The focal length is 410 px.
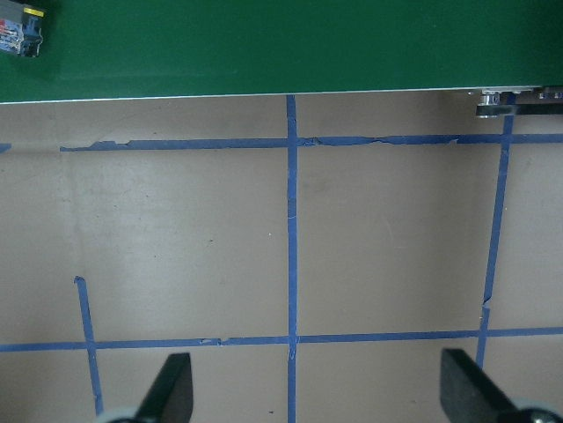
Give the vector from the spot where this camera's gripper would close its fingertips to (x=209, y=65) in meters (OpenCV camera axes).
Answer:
(-0.077, -0.184, 0.191)

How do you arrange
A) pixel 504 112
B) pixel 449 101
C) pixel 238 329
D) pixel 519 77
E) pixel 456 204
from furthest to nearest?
1. pixel 238 329
2. pixel 456 204
3. pixel 449 101
4. pixel 504 112
5. pixel 519 77

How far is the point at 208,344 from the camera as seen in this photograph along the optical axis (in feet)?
1.63

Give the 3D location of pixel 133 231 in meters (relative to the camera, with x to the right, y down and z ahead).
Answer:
(-0.173, 0.025, 0.459)

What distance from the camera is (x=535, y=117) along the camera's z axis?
44.1 centimetres

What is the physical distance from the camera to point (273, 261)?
47.3 centimetres

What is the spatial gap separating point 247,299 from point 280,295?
3.9 cm

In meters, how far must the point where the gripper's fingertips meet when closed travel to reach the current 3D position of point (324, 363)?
0.37

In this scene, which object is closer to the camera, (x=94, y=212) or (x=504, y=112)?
(x=504, y=112)

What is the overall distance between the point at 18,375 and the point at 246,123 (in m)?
0.42

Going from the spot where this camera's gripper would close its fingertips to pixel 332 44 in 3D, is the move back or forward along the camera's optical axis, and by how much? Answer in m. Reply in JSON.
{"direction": "forward", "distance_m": 0.192}

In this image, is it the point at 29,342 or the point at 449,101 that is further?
the point at 29,342

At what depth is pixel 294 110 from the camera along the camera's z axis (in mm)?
432

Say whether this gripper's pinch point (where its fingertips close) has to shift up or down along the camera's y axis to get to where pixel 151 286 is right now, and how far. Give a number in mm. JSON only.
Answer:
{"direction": "down", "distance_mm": 31}

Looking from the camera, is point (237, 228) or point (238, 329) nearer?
point (237, 228)

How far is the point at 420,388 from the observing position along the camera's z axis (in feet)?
1.71

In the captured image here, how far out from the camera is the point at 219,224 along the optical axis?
0.46 metres

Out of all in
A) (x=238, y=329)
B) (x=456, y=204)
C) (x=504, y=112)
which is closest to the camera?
(x=504, y=112)

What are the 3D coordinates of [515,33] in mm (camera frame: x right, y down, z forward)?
(201, -154, 356)

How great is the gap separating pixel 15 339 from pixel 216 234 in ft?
0.92

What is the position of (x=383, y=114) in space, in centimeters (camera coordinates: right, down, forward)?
(10.4, -10.1, 43.6)

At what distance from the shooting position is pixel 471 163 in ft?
1.48

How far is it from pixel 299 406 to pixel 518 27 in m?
0.48

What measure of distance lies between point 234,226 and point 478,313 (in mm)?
314

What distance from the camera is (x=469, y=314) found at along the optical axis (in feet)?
1.63

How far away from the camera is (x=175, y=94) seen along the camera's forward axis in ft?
1.16

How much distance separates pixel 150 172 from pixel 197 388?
0.28 meters
